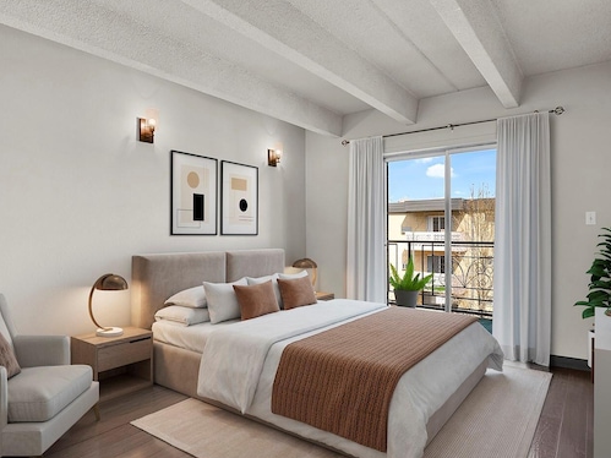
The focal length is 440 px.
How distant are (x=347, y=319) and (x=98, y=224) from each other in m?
2.27

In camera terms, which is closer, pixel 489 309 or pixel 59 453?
pixel 59 453

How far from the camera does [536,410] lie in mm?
3271

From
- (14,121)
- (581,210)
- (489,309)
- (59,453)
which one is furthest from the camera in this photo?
(489,309)

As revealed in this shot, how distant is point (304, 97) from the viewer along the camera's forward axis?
502 centimetres

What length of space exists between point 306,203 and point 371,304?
2123 mm

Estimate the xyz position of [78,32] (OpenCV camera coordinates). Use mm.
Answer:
(-1502, -1301, 2844)

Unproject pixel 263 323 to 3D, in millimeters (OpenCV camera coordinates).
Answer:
(-338, 762, 3490)

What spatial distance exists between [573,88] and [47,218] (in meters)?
4.79

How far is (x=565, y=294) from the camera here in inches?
169

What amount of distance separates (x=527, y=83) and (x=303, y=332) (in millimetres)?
3382

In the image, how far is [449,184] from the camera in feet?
16.7

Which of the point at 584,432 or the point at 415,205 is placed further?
the point at 415,205

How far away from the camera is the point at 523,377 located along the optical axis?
13.0 feet

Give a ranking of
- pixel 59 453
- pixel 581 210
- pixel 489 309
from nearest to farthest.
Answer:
pixel 59 453 → pixel 581 210 → pixel 489 309

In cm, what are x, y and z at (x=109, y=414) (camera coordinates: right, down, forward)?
(-142, 134, 309)

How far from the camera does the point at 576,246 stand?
4250 millimetres

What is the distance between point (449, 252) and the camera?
5.07 meters

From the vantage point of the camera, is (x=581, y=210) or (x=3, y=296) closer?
(x=3, y=296)

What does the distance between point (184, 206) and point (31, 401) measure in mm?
2337

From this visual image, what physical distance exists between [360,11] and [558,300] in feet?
10.7

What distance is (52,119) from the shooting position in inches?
131

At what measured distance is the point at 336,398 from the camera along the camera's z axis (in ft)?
8.37
